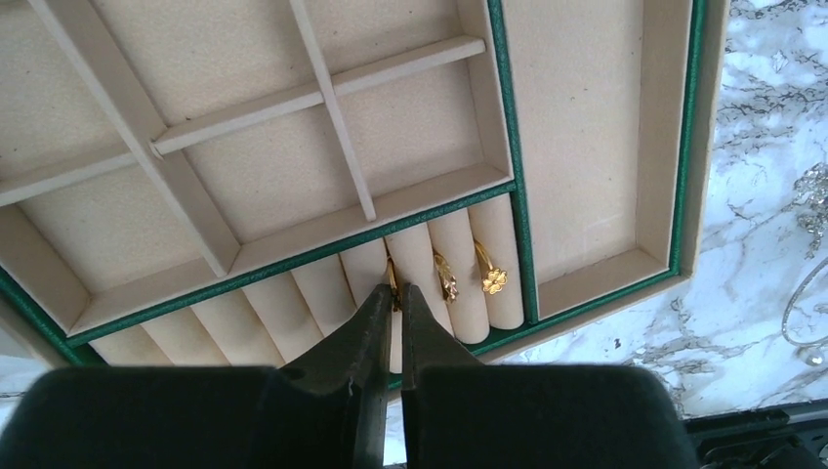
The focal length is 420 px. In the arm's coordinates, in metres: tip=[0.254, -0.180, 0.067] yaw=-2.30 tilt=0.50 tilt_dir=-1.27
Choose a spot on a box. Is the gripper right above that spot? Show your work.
Box: pixel (320, 126)
Going straight down, the gripper lands at: (388, 272)
Gap right in the picture ≈ -0.019 m
Gap up in the picture ≈ 0.056 m
Picture right, in the arm's axes = (cos(yaw), sin(yaw)) = (cos(-2.30), sin(-2.30)) = (-0.666, -0.746)
Picture up, in the arm's axes = (-sin(yaw), cos(yaw)) = (0.746, -0.666)
Move = gap right × picture right + gap up × picture up = -0.019 × (-0.666, -0.746) + 0.056 × (0.746, -0.666) = (0.054, -0.023) m
New position = tip + move = (0.254, -0.180) + (0.054, -0.023) = (0.308, -0.203) m
Distance to move = √(0.054² + (-0.023)²) = 0.059 m
Lined up (within 0.02 m)? 0.059 ≥ 0.02, so no
